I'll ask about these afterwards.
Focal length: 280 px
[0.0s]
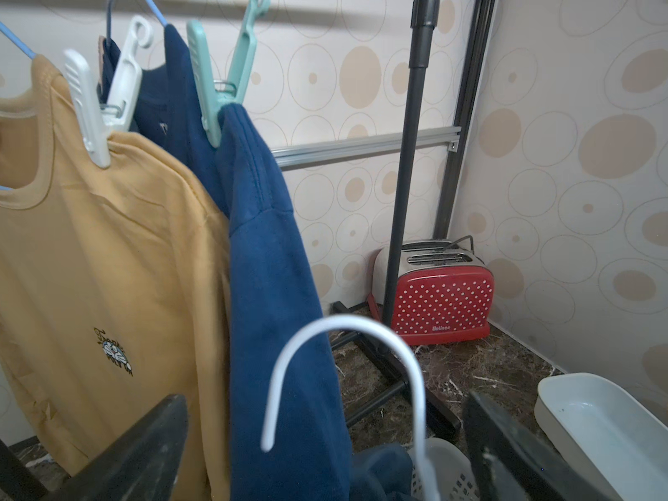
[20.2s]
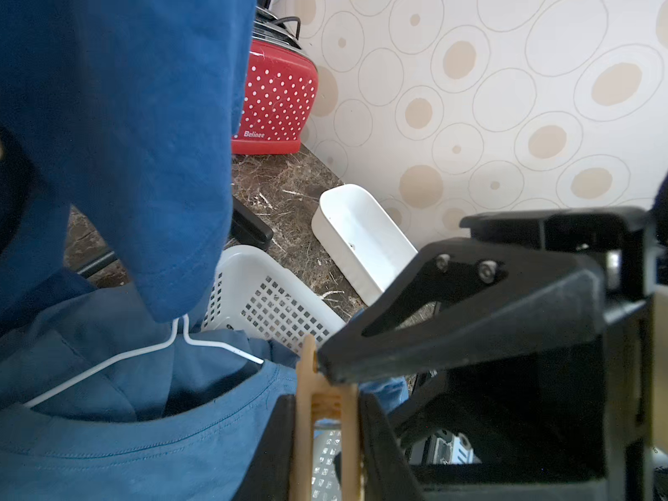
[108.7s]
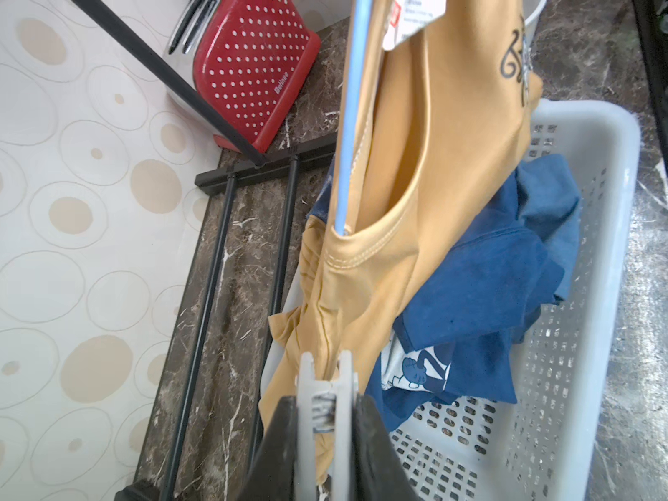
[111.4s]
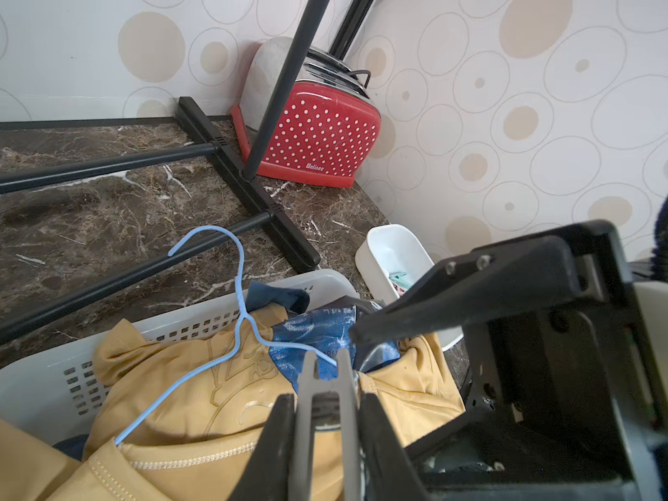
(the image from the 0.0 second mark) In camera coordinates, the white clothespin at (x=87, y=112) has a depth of 14.4 cm.
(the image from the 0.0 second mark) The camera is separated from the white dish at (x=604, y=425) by 51.9 cm.
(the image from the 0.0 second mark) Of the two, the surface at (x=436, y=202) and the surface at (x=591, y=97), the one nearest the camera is the surface at (x=591, y=97).
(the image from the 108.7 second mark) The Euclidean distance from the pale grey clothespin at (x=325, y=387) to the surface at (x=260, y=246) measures 45.3 cm.
